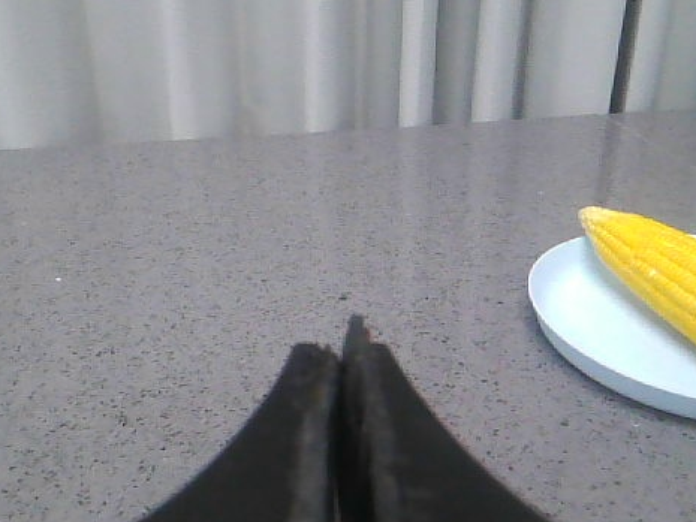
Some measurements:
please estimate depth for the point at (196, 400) 377 mm
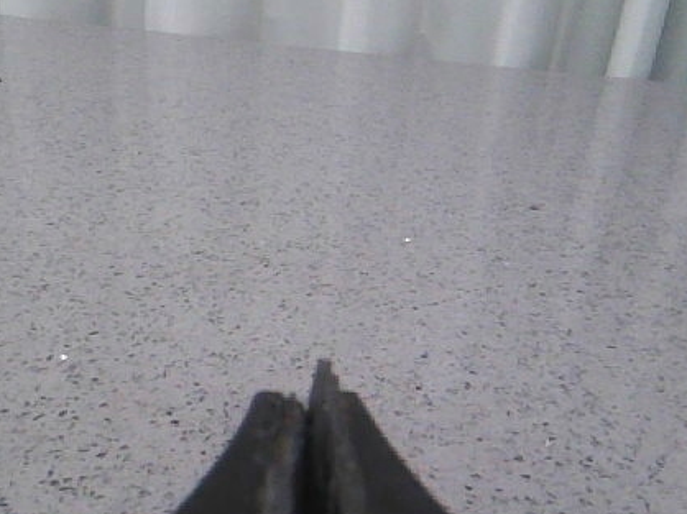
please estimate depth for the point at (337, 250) 347 mm
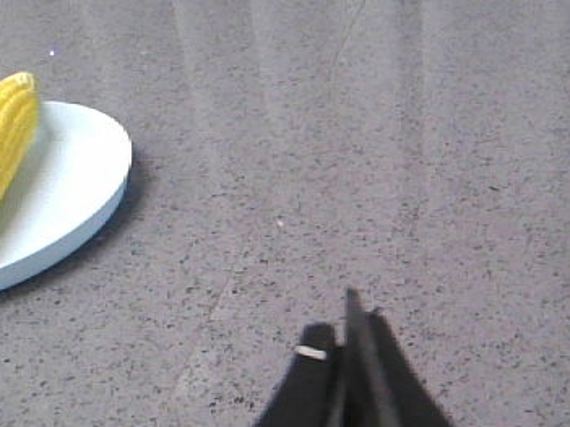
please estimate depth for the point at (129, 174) 484 mm
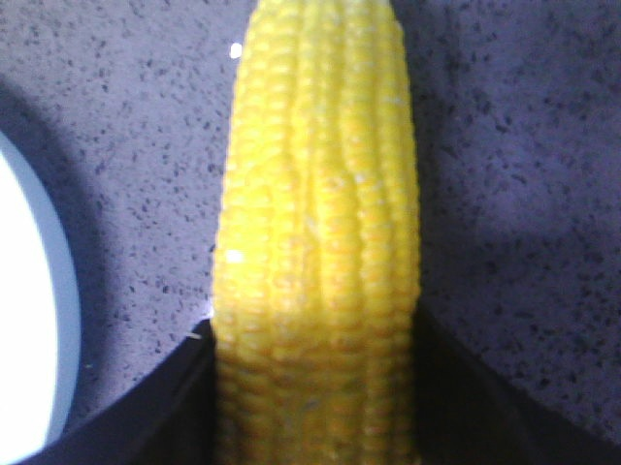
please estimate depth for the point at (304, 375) 87 mm
